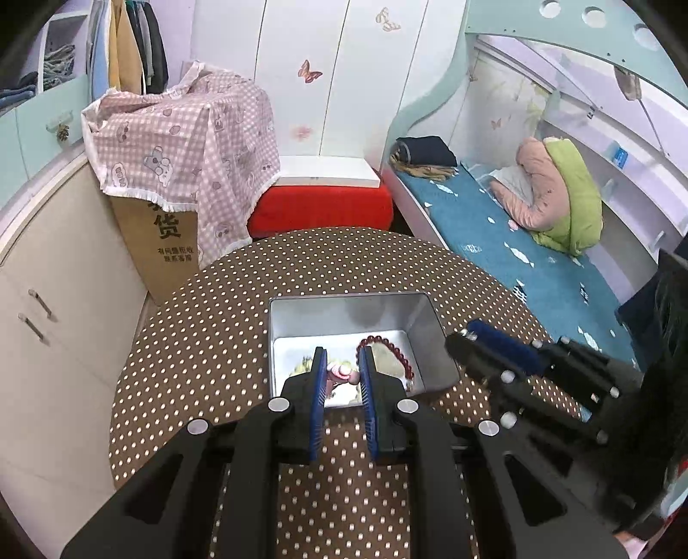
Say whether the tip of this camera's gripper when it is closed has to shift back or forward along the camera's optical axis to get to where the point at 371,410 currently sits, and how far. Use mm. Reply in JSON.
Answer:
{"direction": "back", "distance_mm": 51}

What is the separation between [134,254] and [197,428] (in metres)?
1.119

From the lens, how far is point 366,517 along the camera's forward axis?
16.3 centimetres

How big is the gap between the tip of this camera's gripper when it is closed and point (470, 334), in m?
0.085

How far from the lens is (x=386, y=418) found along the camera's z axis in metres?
0.075

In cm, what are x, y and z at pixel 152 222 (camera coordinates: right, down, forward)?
(-68.4, -23.4, 74.2)

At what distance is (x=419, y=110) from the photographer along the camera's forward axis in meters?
1.258

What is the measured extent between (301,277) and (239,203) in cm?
66.9

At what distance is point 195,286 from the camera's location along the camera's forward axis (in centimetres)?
29.4

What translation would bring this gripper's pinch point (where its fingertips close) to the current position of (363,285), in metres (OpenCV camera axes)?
(0.023, -0.040, 0.207)

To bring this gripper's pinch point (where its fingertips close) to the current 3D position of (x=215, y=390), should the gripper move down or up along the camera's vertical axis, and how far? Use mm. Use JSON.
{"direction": "down", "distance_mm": 62}

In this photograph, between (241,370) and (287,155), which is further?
(287,155)

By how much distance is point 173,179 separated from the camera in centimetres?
59.6

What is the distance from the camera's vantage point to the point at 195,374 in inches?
8.85

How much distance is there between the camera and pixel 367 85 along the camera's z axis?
113.5cm

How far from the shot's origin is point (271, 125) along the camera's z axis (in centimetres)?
109.9

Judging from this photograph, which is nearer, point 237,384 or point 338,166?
point 237,384

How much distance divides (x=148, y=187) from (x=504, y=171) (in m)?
1.717

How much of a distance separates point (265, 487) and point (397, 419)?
0.044 metres

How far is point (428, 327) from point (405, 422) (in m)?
0.184

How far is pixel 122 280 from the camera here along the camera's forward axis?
2.505 ft

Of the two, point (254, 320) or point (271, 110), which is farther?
point (271, 110)

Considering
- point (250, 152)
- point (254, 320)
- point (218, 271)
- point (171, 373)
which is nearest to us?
point (171, 373)

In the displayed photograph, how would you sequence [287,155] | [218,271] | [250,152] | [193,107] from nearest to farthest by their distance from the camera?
[218,271] < [193,107] < [250,152] < [287,155]

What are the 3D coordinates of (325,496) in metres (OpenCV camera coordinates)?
(-0.017, 0.173, 0.173)

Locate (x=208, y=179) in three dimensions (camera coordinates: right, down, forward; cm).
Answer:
(-38.1, -30.6, 62.5)

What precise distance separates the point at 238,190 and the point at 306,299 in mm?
764
